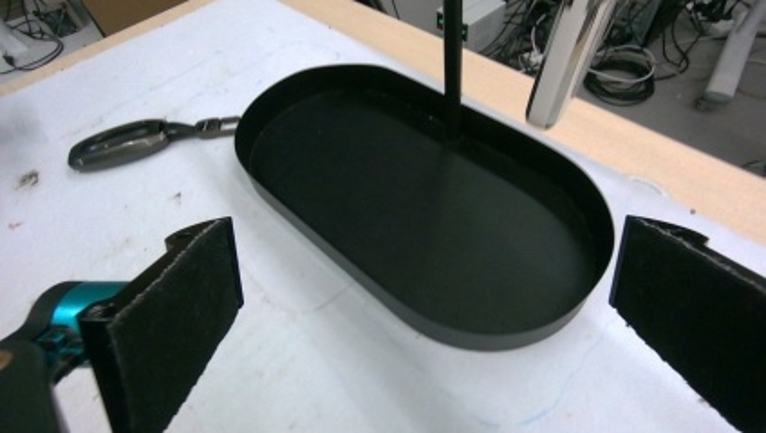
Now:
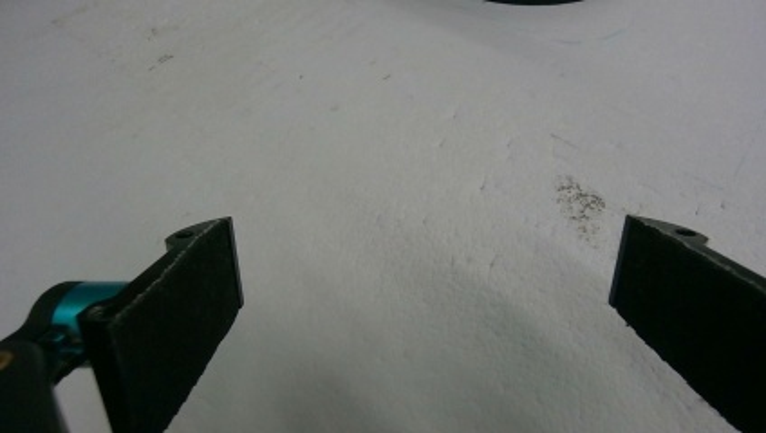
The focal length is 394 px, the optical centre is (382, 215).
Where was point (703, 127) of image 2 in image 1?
out of view
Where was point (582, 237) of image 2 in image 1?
out of view
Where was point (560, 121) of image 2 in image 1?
out of view
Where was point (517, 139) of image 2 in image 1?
out of view
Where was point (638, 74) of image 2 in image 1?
out of view
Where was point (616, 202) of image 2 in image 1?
out of view
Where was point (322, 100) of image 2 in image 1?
out of view
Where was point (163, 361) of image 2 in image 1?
on the gripper
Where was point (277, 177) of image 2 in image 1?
out of view
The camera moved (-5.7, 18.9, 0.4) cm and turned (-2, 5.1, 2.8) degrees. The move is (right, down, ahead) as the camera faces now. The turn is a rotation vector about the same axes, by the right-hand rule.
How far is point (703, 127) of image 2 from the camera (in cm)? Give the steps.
Same point in image 1: out of view, so can't triangulate
Estimated depth ≈ 16.7 cm
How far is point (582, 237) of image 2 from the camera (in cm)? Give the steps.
Same point in image 1: out of view, so can't triangulate
Estimated depth ≈ 14.1 cm
